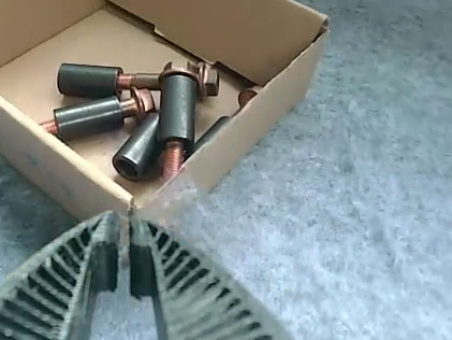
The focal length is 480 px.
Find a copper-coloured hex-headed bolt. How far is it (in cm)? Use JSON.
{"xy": [98, 116], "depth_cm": 24.8}
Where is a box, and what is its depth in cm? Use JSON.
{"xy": [133, 3], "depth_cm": 31.9}
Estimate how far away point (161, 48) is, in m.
0.310
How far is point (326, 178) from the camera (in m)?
0.249
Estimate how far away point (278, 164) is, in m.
0.254
